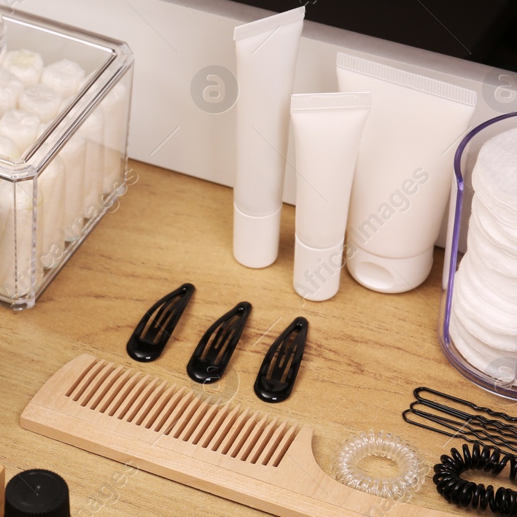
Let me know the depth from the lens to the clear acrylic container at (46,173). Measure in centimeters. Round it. approx. 66 cm
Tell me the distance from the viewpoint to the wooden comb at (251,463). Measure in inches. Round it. approx. 24 in
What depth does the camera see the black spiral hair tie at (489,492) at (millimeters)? approx. 602 mm
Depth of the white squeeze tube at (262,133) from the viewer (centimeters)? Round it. approx. 67 cm
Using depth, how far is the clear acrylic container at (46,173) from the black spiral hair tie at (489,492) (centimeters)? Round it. approx. 19 cm
